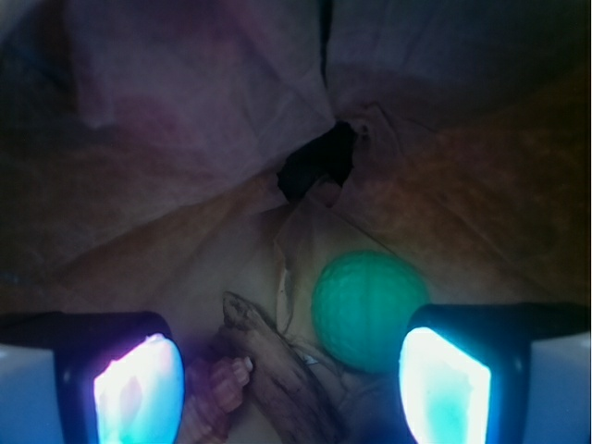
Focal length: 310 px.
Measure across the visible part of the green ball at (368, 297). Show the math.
True span ~ 3.7 cm
Opposite edges: (334, 357), (393, 255)
Span in pixels = sqrt((393 - 334)**2 + (357 - 255)**2) = 118 px
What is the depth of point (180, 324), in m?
0.115
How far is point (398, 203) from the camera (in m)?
0.115
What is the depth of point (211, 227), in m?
0.123
